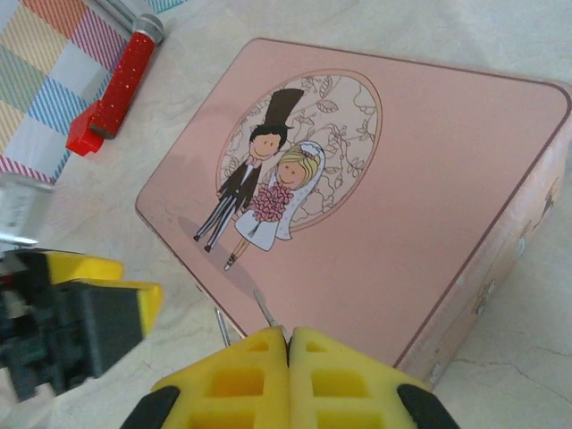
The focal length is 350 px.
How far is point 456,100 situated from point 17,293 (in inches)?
10.67

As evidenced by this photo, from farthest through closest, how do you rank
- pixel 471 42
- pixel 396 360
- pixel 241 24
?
1. pixel 241 24
2. pixel 471 42
3. pixel 396 360

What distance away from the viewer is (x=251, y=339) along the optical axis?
0.08 metres

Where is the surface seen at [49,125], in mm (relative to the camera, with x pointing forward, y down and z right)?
(676, -175, -451)

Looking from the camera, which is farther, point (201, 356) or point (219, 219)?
point (201, 356)

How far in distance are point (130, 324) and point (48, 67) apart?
2.179ft

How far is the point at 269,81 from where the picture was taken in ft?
0.83

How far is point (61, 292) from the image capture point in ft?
0.66

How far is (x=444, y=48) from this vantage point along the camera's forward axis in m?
0.29

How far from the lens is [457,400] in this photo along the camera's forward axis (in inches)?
7.60

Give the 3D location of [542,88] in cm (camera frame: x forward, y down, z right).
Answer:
(14.9, -5.5, 11.1)

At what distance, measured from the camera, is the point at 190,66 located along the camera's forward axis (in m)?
0.52

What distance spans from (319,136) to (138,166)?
0.36m

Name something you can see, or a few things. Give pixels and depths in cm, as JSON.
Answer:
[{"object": "pink tin", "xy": [420, 179], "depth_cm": 16.2}, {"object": "key", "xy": [265, 311], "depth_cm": 18.0}]

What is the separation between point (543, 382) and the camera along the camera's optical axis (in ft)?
0.58

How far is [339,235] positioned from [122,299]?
0.14 m

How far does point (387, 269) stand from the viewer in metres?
0.15

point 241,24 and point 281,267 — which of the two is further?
point 241,24
